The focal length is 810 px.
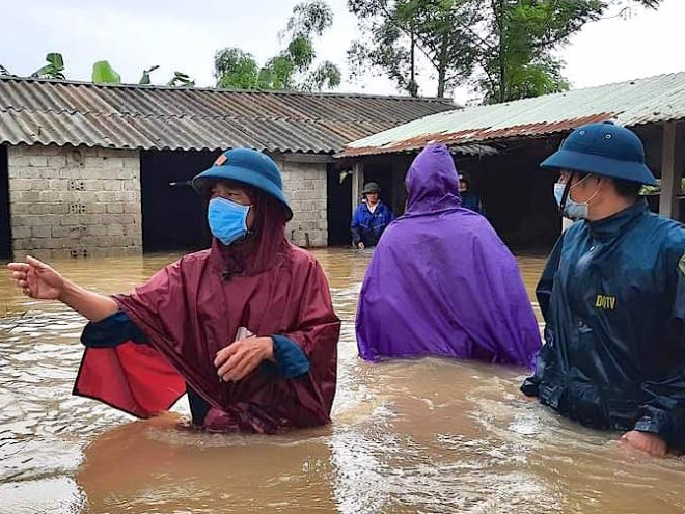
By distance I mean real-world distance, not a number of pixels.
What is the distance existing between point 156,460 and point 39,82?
1590 cm

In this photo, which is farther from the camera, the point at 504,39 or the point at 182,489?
the point at 504,39

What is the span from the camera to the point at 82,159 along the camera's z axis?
1434cm

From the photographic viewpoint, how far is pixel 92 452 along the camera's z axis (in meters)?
3.35

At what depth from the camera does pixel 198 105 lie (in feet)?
59.3

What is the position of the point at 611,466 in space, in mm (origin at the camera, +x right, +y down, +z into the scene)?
(1001, 779, 3028)

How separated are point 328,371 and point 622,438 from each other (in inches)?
47.0

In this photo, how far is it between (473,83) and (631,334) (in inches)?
1034

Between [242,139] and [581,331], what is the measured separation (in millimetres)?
13388

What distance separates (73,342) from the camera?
6085 mm

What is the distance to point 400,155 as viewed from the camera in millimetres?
16691

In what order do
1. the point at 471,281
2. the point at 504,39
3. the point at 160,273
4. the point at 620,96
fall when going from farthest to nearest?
the point at 504,39 > the point at 620,96 > the point at 471,281 > the point at 160,273

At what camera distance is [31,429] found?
12.2 ft

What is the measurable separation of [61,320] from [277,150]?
910cm

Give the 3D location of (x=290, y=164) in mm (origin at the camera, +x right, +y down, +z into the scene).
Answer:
(-1042, -1837, 16185)

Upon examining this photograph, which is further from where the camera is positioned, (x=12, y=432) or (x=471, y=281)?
(x=471, y=281)

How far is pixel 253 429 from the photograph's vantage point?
11.1 feet

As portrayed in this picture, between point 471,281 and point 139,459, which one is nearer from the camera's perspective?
point 139,459

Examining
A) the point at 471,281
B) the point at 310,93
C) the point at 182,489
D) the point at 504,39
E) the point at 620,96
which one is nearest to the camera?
the point at 182,489

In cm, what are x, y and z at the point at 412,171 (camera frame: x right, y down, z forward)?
(44, -54, 513)

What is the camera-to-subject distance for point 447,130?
49.5ft

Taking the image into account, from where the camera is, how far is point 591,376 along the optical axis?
131 inches

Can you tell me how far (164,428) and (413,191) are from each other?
2.30 meters
